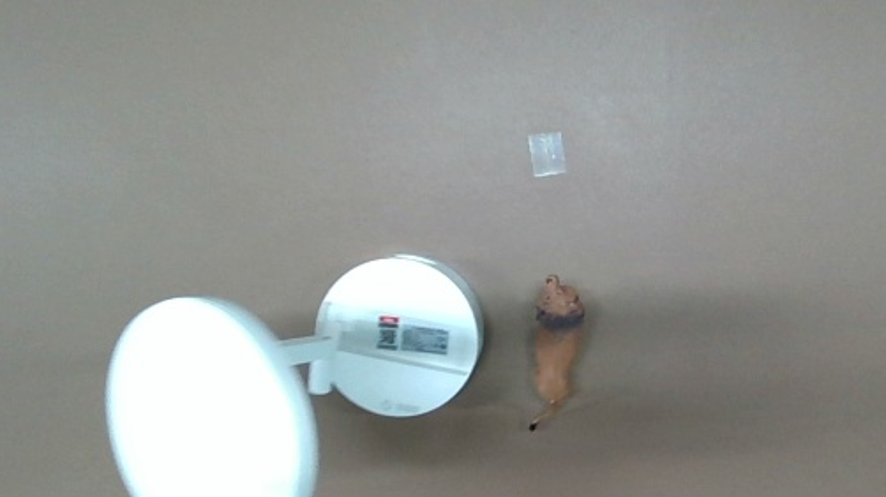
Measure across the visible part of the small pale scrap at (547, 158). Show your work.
Physical span ≈ 3.2 cm
Edges: (543, 132), (551, 176)
Span in the image = √((551 - 543)² + (176 - 132)²) = 45 px
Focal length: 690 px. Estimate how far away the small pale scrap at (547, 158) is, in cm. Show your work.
Depth = focal length × physical span / span in the image = 690 × 3.2 / 45 = 49.1 cm
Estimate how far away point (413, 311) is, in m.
0.489
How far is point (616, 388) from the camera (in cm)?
52.6
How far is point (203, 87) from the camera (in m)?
0.494
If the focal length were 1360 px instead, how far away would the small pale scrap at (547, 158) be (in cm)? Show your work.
Depth = focal length × physical span / span in the image = 1360 × 3.2 / 45 = 96.7 cm
